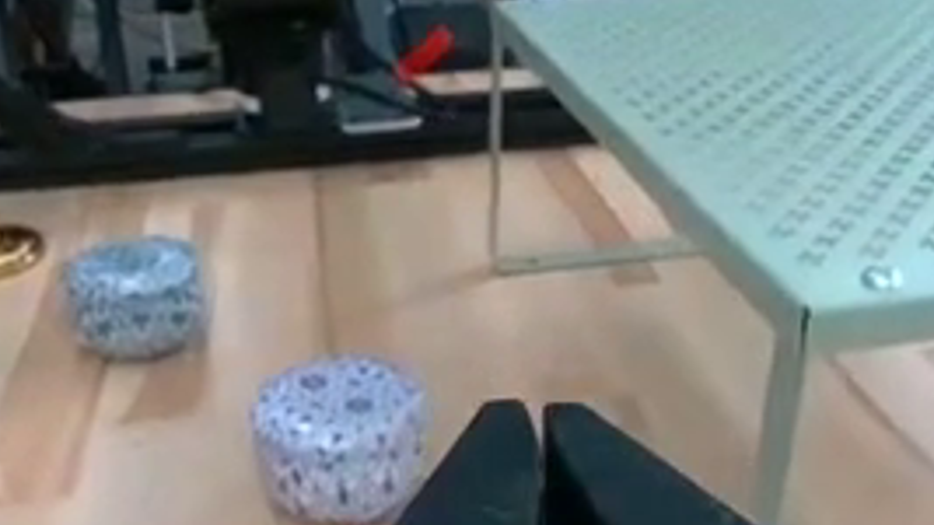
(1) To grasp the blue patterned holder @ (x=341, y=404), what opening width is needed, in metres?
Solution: 0.056 m.
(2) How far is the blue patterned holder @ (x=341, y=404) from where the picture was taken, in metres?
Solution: 0.400 m.
